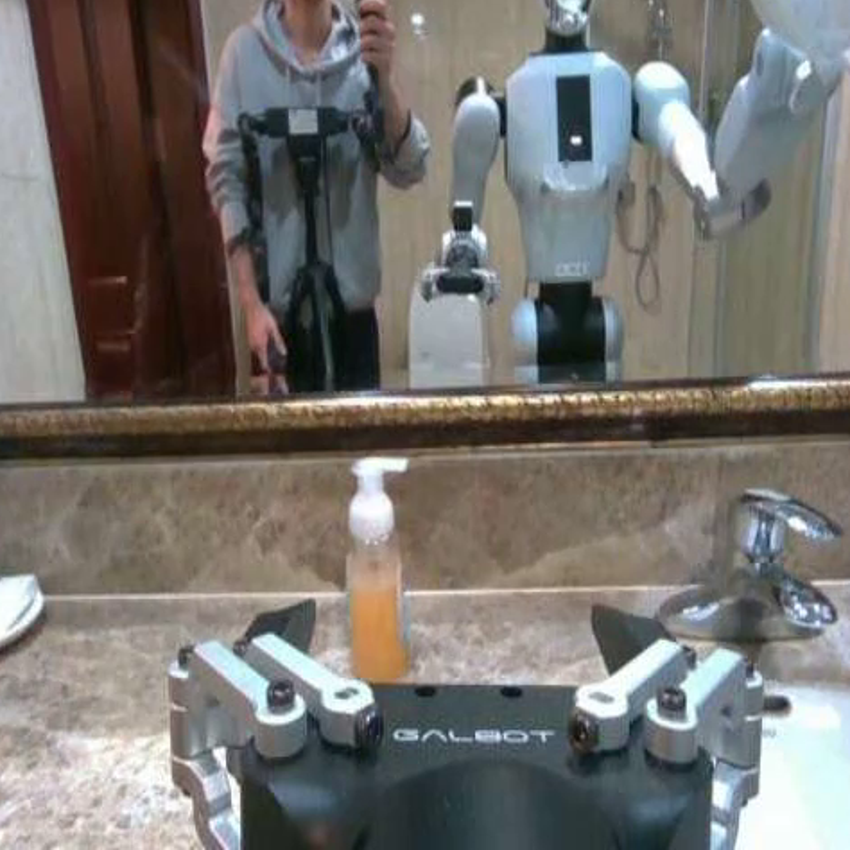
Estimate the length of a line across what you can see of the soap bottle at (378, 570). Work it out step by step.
Actual size ≈ 4.0 cm
Edges: (346, 570), (400, 570)
Size in pixels = 400 - 346 = 54 px
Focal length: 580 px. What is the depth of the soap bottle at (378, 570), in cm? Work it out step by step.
Depth = focal length × actual size / size in pixels = 580 × 4.0 / 54 = 43.0 cm
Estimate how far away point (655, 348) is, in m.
2.234
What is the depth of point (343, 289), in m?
1.252
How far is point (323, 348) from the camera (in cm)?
123.5
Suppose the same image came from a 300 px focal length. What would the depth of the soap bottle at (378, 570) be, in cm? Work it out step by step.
Depth = focal length × actual size / size in pixels = 300 × 4.0 / 54 = 22.2 cm
